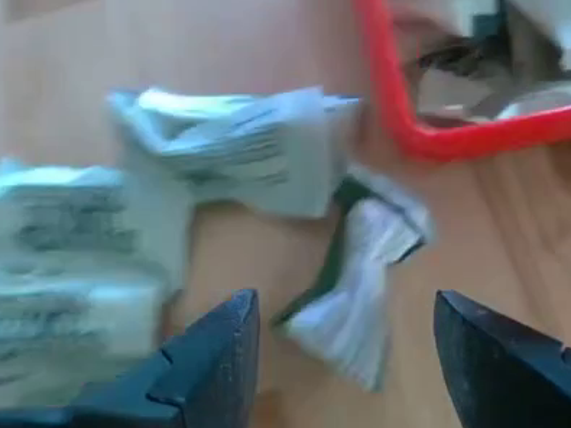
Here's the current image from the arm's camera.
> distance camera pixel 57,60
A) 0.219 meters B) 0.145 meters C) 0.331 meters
B
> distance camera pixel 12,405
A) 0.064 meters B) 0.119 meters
B
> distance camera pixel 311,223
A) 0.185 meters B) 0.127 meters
B
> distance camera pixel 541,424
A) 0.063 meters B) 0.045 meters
A
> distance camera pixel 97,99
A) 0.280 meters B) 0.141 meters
B
